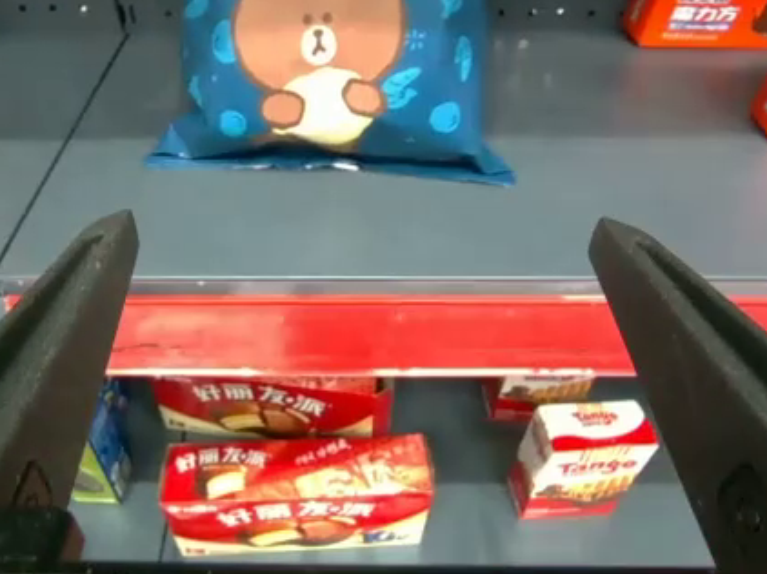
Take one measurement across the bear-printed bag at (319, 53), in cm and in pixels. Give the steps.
Actual size ≈ 14.7 cm
Edges: (182, 53), (484, 53)
Size in the image = 484 - 182 = 302 px
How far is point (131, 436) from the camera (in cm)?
60.9
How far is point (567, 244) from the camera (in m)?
0.28
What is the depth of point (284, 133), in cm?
28.7
